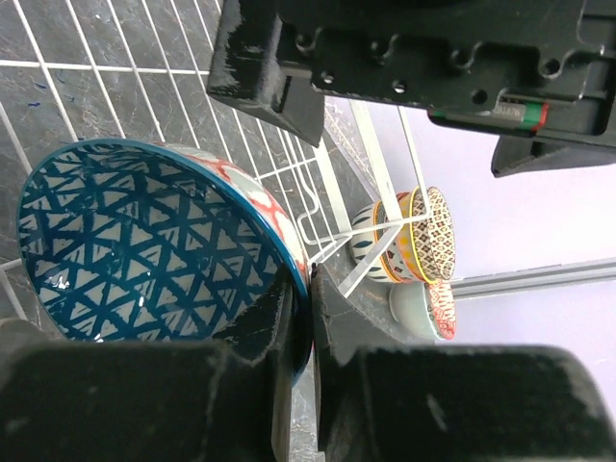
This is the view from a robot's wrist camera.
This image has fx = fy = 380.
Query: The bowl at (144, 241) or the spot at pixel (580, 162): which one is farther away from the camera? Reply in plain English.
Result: Of the bowl at (144, 241) and the spot at pixel (580, 162), the more remote from the camera is the bowl at (144, 241).
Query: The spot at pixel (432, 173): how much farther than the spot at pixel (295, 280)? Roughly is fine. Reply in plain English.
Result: The spot at pixel (432, 173) is farther from the camera than the spot at pixel (295, 280) by 46 cm.
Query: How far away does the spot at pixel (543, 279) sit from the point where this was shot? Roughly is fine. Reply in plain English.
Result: The scene depth at the spot at pixel (543, 279) is 71 cm.
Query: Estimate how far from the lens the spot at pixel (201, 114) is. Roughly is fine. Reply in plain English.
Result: The spot at pixel (201, 114) appears at a camera distance of 32 cm.
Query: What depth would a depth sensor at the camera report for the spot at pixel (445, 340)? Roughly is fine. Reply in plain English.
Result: The distance from the camera to the spot at pixel (445, 340) is 54 cm.
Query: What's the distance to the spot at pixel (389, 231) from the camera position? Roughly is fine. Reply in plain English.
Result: Seen from the camera, the spot at pixel (389, 231) lies at a depth of 36 cm.
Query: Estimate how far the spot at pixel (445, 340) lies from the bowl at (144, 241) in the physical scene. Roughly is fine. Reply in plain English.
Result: Taking depth into account, the bowl at (144, 241) and the spot at pixel (445, 340) are 49 cm apart.
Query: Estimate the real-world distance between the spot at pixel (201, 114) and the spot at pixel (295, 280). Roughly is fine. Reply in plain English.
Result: The distance from the spot at pixel (201, 114) to the spot at pixel (295, 280) is 25 cm.
